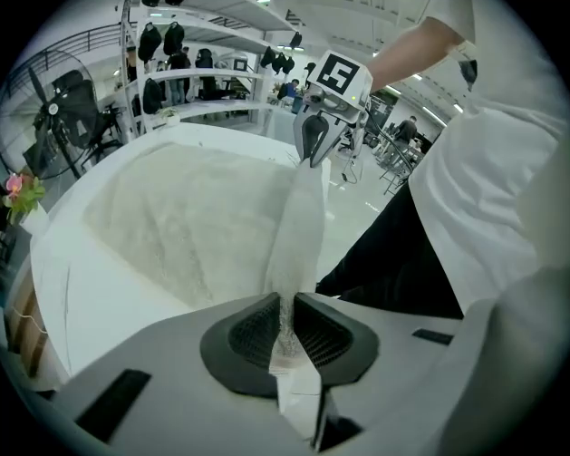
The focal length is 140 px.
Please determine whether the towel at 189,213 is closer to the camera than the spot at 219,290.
No
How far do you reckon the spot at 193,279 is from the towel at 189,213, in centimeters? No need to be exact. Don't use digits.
Ten centimetres
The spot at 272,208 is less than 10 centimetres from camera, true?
No
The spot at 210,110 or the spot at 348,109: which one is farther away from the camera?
The spot at 210,110
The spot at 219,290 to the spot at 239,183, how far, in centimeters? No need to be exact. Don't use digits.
Nineteen centimetres
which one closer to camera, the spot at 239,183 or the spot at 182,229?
The spot at 182,229
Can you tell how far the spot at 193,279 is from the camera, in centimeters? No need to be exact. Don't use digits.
Thirteen centimetres
